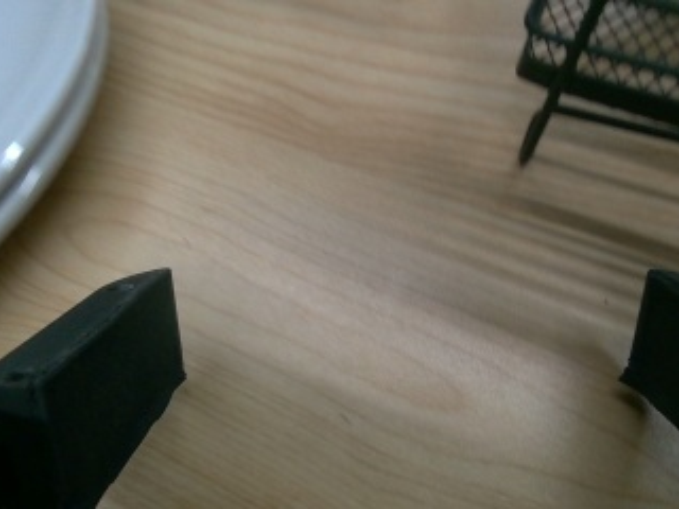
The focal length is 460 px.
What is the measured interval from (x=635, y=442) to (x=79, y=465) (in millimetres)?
97

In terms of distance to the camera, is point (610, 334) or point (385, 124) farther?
point (385, 124)

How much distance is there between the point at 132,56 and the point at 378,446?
0.14m

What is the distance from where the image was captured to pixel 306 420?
9.5cm

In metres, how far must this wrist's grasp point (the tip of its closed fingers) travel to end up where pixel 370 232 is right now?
0.01

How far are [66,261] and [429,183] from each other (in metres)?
0.09

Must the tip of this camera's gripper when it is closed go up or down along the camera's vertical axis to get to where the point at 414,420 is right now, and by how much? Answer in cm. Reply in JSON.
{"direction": "down", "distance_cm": 2.8}

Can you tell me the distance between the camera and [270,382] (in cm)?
9.9

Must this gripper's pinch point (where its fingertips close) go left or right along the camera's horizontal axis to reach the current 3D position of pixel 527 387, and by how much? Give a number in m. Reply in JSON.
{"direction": "right", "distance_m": 0.024}

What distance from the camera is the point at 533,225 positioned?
0.11 meters

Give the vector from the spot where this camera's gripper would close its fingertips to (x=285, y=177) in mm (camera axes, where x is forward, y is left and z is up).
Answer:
(12, 30, 27)

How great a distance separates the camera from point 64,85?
11.1 cm

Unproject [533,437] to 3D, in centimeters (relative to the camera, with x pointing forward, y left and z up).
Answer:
(9.0, -3.9, -3.7)

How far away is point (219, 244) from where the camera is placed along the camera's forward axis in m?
0.12

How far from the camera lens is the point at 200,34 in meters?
0.15

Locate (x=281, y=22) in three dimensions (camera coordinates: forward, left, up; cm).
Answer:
(15.4, 1.9, 7.7)

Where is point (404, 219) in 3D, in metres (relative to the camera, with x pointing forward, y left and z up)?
(0.116, -0.016, 0.009)

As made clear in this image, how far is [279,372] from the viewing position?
3.94 inches

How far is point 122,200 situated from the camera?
0.12 m

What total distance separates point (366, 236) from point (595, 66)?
0.07m

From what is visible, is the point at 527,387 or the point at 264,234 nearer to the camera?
the point at 527,387

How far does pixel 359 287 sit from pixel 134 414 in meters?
0.05

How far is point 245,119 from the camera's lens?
0.14 metres

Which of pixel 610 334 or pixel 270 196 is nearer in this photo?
pixel 610 334

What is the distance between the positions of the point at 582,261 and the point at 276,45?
0.368ft
